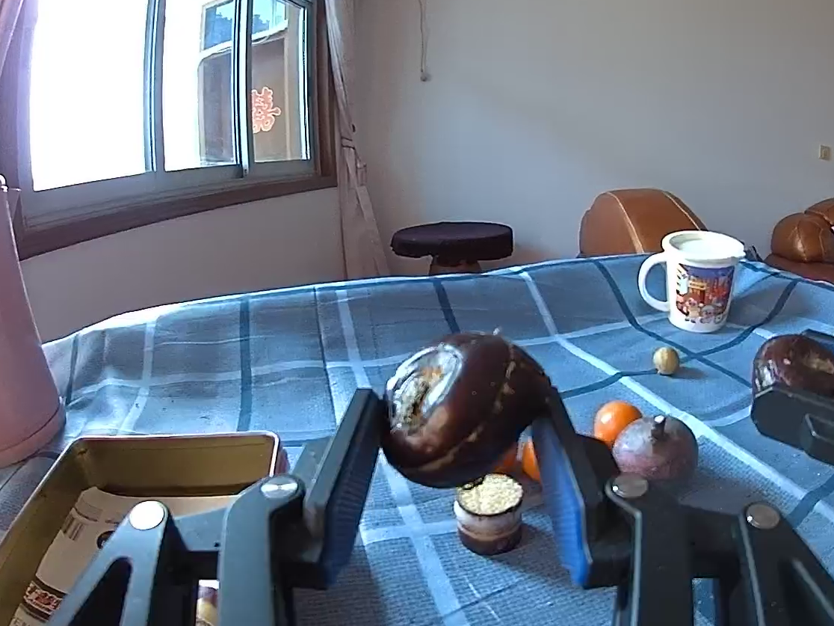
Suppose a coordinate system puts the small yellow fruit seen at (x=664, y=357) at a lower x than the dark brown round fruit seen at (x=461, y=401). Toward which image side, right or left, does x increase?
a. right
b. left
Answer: b. left
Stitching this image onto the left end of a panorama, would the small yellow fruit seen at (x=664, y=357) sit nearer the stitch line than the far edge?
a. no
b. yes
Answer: b. yes
